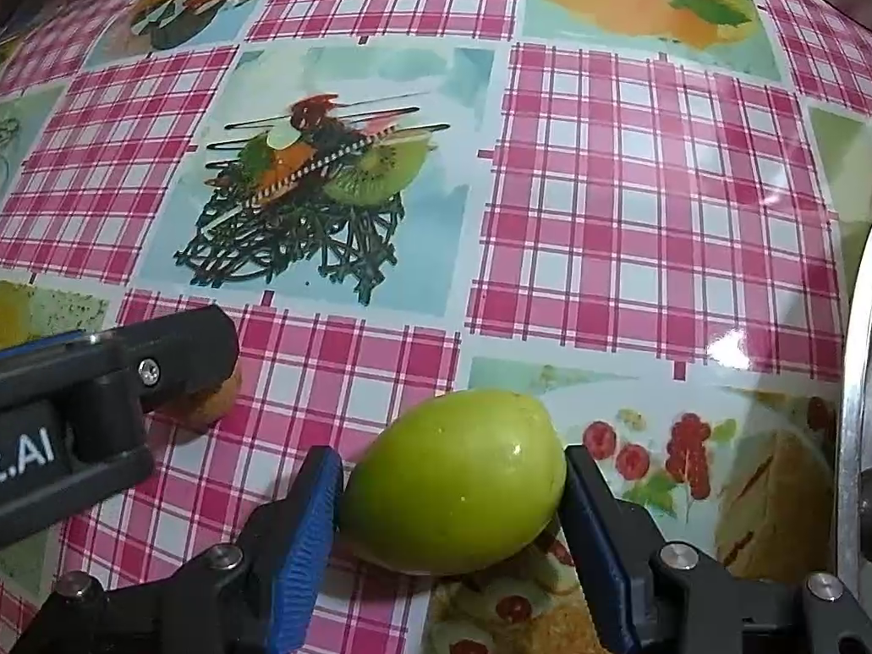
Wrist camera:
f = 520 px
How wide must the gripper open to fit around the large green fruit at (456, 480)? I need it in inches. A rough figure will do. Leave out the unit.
2
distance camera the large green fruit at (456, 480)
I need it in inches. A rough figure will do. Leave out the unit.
4
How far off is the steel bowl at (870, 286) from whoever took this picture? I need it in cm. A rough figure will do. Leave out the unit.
10
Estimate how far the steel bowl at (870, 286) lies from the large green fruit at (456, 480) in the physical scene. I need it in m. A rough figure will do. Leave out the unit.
0.11
